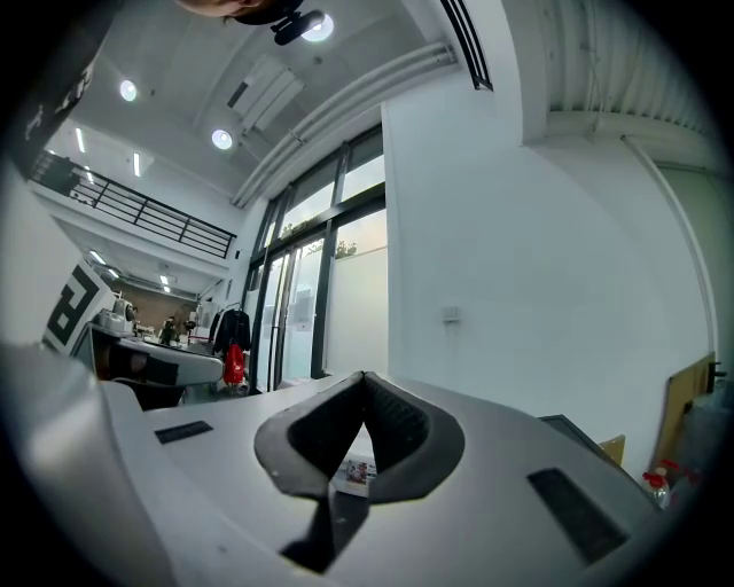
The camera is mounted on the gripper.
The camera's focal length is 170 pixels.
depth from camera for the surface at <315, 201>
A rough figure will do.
2.7 meters
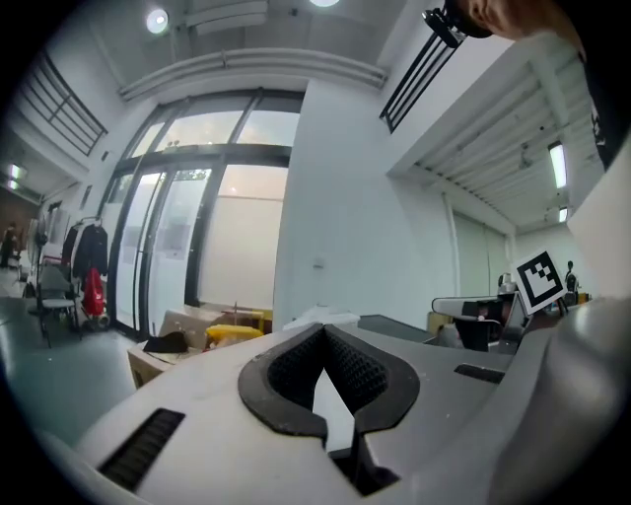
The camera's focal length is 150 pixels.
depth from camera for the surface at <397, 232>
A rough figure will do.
1.6 meters
